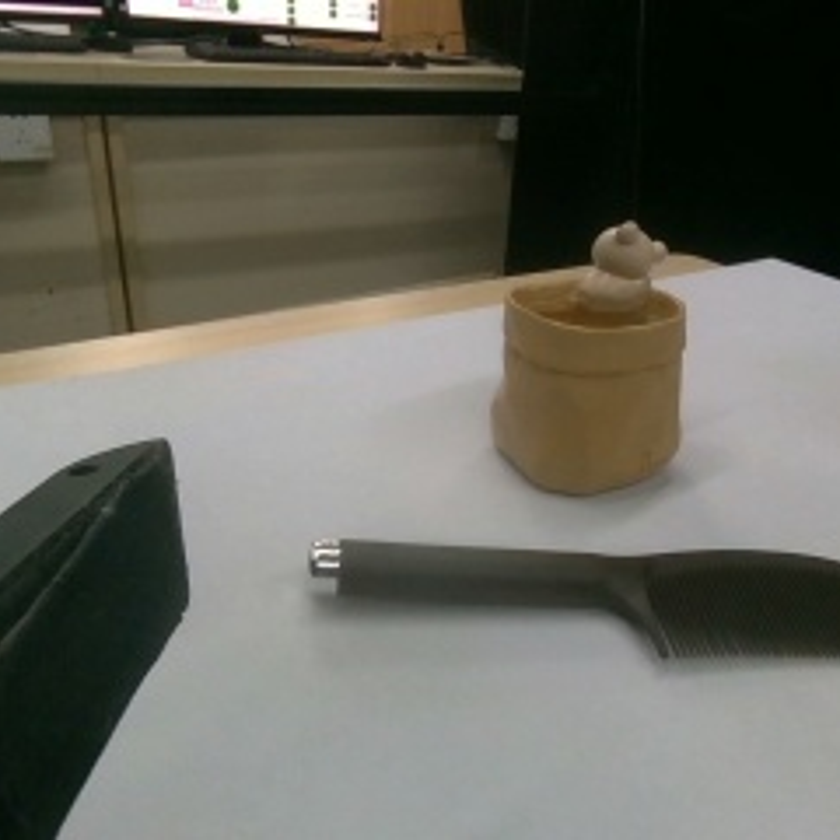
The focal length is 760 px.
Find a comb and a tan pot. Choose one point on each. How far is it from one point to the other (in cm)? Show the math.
Comb: at (719, 603), depth ≈ 26.4 cm
Tan pot: at (586, 411), depth ≈ 30.6 cm
Gap across the image ≈ 7.8 cm
Depth gap = 30.6 - 26.4 = 4.2 cm
Distance = √(gap across the image² + depth gap²) = √(7.8² + 4.2²) = 8.9 cm
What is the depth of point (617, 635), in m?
0.257
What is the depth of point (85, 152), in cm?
128.3
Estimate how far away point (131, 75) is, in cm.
107.6
